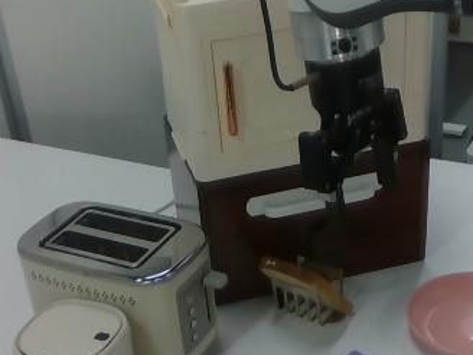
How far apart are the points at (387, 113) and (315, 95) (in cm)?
10.8
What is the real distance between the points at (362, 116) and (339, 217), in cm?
10.6
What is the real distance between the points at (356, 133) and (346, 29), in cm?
11.1
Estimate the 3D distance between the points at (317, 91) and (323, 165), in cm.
7.4
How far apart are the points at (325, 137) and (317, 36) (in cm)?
9.8
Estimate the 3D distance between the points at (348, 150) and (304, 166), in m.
0.047
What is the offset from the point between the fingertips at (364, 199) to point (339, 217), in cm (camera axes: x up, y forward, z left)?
-2.0, -3.7, 3.1
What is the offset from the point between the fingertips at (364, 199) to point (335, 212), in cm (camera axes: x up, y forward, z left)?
-1.6, -4.2, 3.6
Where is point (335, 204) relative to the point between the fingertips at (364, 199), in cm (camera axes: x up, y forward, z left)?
-0.7, -4.5, 3.7
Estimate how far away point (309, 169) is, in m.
0.889
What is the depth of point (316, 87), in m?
0.875
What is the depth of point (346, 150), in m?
0.890
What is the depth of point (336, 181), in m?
0.893
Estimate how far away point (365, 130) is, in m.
0.913
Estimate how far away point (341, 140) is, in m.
0.888
